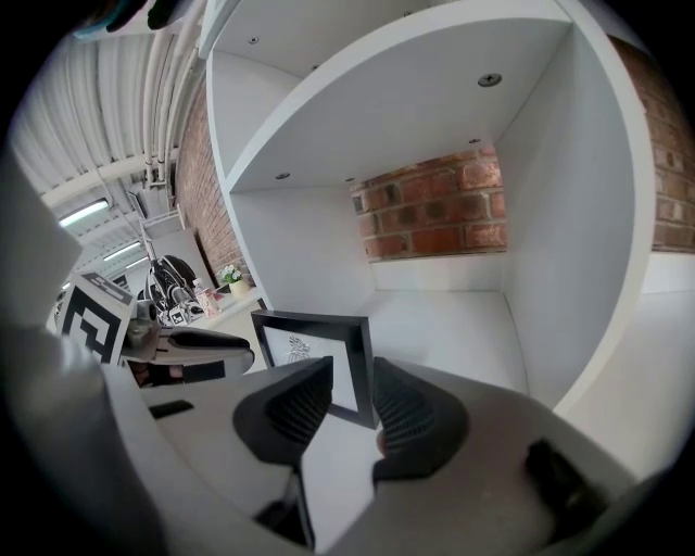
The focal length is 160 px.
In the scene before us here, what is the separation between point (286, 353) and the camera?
0.167 meters

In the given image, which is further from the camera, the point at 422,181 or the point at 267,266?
the point at 422,181

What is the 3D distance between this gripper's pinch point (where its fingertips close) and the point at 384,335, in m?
0.141

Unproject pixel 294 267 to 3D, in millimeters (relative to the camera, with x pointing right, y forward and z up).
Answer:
(-71, 206, 9)

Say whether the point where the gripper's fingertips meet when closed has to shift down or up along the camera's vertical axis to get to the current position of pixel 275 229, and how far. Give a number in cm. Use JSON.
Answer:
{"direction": "up", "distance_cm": 10.7}

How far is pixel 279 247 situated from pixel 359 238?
0.598 ft

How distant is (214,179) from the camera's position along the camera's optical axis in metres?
0.818

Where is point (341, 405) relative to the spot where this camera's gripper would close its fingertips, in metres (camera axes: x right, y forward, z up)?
(-0.001, 0.029, -0.076)

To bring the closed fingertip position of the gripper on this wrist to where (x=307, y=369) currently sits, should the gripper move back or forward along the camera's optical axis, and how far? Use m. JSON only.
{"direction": "back", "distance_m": 0.022}

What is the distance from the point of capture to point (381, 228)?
399 mm

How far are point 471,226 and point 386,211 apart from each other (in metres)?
0.194

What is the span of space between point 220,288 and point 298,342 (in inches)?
57.22

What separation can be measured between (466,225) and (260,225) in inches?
14.47

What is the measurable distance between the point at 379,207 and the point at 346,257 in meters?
0.175

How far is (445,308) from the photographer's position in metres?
0.239

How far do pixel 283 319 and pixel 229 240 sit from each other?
115.0 centimetres

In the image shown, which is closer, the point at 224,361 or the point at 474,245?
the point at 224,361

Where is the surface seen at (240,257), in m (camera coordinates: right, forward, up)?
(-0.717, 0.962, 0.109)

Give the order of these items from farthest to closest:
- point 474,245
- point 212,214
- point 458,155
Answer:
point 212,214 → point 474,245 → point 458,155

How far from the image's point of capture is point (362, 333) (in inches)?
4.58

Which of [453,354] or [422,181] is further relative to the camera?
[422,181]

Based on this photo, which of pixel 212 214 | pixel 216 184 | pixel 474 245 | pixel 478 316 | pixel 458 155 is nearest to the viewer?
pixel 478 316

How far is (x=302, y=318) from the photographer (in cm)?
14.1

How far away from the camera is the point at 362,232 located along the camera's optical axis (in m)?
0.434

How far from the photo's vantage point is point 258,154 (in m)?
0.094

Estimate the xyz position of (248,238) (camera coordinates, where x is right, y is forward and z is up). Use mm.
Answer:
(-109, 158, 39)

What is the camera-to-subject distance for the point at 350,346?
12.0 cm
